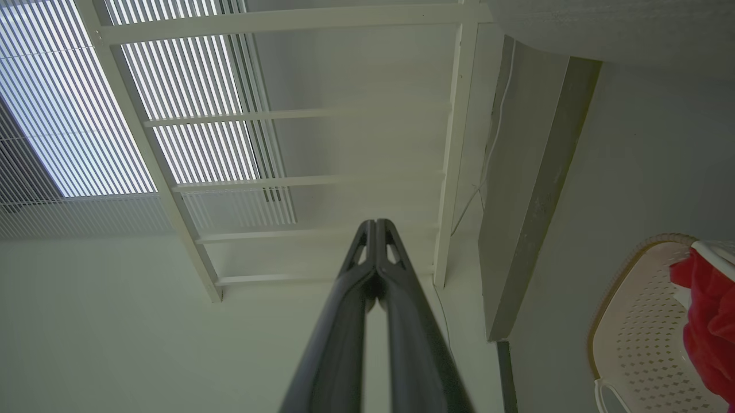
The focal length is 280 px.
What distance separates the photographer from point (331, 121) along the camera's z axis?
3.227 ft

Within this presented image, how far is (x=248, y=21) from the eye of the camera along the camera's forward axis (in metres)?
0.628

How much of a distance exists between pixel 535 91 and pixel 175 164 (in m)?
1.042

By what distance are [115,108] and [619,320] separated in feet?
4.746

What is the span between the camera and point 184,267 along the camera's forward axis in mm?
1092

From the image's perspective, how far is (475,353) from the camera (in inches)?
39.87

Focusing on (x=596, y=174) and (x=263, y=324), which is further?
(x=263, y=324)

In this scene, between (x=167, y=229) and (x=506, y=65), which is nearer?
(x=506, y=65)

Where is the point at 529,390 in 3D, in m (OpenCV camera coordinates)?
(0.518, 0.597, 0.881)

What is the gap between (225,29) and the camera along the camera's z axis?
24.89 inches

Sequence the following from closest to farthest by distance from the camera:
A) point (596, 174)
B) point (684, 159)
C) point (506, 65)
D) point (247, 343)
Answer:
point (684, 159) < point (596, 174) < point (506, 65) < point (247, 343)

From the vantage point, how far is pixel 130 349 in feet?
3.311

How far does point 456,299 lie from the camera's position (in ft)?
3.453

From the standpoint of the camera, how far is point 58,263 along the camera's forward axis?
1.098m

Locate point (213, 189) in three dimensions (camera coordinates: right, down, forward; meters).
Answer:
(-0.486, -0.048, 0.877)

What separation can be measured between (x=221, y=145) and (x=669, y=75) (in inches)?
39.94

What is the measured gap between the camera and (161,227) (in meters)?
1.181

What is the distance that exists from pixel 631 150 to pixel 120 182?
157.1cm

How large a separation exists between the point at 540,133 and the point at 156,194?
52.22 inches

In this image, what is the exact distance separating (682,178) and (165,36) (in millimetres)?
1040

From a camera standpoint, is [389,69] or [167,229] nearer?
[389,69]

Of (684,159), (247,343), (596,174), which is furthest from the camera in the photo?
(247,343)

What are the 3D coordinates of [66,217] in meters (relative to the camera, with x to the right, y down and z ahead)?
(-1.294, 0.055, 1.148)
